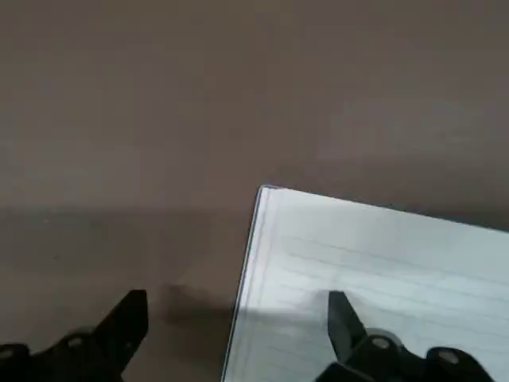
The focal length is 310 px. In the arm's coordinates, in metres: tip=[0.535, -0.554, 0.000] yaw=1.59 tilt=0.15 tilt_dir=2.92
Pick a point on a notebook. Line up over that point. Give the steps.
Notebook: pixel (425, 278)
Where the gripper would land: (239, 294)
Error right in the picture: about 0.092 m
Error up in the picture: about 0.008 m
Picture right, in the arm's axes = (cos(yaw), sin(yaw)) = (cos(1.59), sin(1.59)) = (-0.019, 1.000)
Picture up, in the arm's axes = (-sin(yaw), cos(yaw)) = (-1.000, -0.019)
Move = error right * picture right + error up * picture up = 0.092 * (-0.019, 1.000) + 0.008 * (-1.000, -0.019) = (-0.010, 0.092) m
Target = tip + move = (0.535, -0.554) + (-0.010, 0.092) = (0.525, -0.462) m
Length of the move = sqrt((-0.010)^2 + 0.092^2) = 0.093 m
Already lined up (within 0.02 m)? 0.093 >= 0.02, so no
